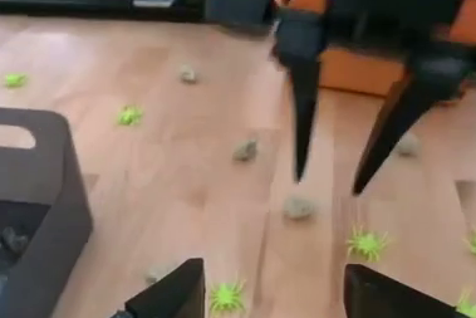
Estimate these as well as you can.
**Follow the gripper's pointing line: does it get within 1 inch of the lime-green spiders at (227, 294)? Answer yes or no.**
no

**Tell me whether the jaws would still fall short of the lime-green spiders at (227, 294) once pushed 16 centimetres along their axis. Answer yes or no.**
no

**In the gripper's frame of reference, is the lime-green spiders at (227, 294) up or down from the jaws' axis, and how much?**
down 8.1 centimetres

